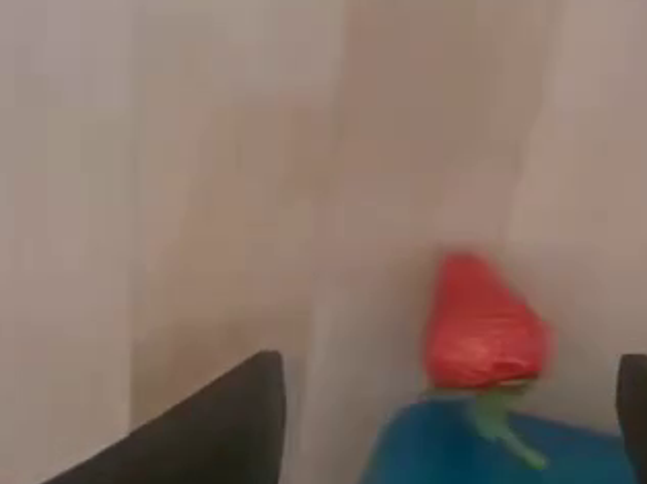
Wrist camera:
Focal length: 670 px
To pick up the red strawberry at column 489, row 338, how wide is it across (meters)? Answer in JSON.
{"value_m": 0.028}
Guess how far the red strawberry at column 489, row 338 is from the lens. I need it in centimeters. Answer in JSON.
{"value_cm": 16.2}
